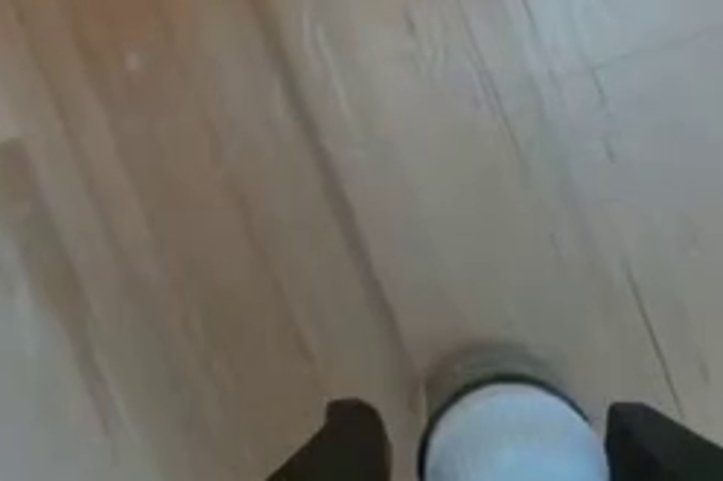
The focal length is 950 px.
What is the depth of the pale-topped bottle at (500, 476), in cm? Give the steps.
Physical size ≈ 1.8 cm
Endpoints: (424, 476), (607, 476)
Size in pixels = 607 - 424 = 183 px
Depth = focal length * physical size / size in pixels = 950 * 1.8 / 183 = 9.3 cm
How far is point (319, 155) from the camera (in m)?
0.118
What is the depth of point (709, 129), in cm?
11.7
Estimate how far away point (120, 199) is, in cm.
11.8
